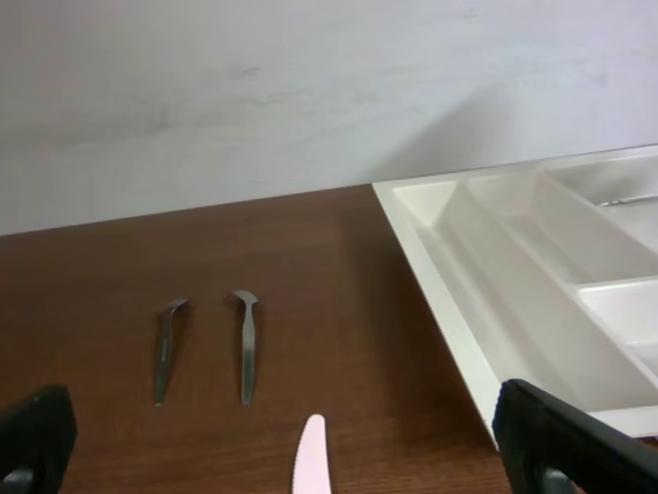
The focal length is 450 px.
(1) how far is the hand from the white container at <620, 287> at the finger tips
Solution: Approximately 0.303 m
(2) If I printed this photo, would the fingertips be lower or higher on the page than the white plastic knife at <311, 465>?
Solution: Higher
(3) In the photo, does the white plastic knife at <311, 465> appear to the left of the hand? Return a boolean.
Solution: False
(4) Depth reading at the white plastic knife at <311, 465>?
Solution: Approximately 0.266 m
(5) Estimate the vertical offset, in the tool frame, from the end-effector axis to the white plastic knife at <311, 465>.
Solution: Down: 0.162 m
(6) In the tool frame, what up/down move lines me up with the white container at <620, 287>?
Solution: Down: 0.082 m
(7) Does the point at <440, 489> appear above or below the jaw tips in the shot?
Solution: Below
